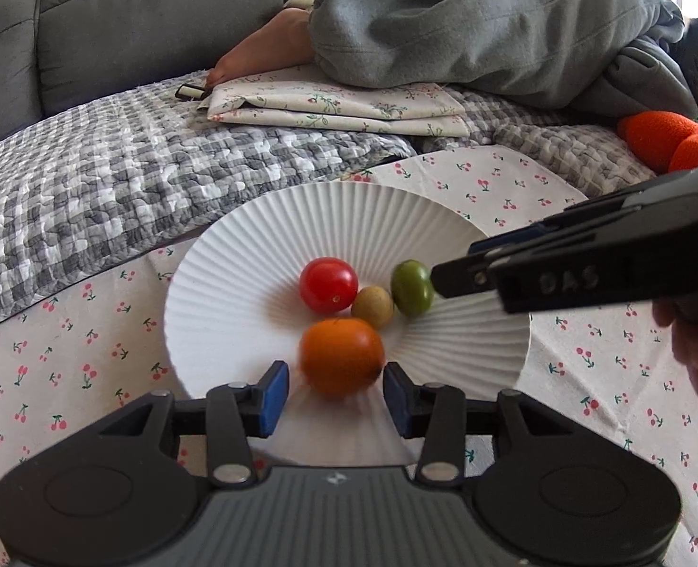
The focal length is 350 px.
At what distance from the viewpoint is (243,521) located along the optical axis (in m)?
0.047

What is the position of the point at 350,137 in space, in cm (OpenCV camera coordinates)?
(0.2, -15.5, 35.3)

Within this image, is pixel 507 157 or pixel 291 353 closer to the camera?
pixel 291 353

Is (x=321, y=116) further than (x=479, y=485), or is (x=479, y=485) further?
(x=321, y=116)

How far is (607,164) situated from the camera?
12.84 inches

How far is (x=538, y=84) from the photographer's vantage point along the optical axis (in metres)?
0.416

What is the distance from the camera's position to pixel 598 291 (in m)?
0.082

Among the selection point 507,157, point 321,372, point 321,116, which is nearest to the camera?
point 321,372

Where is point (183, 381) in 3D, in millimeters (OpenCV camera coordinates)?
(-79, 47, 151)

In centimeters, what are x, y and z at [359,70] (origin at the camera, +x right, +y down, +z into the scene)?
(1.6, -27.7, 40.0)

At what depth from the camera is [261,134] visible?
1.072 feet

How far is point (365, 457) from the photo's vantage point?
5.33 inches

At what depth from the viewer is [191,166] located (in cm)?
29.1

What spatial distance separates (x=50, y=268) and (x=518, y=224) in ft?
1.416

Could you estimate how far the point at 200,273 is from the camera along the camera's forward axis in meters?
0.210

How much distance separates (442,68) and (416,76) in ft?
0.129

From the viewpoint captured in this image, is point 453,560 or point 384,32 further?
point 384,32

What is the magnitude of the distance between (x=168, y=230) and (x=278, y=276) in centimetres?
11.7

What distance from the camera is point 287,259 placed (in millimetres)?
246

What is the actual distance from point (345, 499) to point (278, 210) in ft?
0.757

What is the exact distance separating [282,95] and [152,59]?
45.0 centimetres

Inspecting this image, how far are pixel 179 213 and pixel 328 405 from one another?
210 millimetres

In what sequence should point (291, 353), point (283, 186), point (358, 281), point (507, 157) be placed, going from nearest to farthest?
point (291, 353) < point (358, 281) < point (283, 186) < point (507, 157)
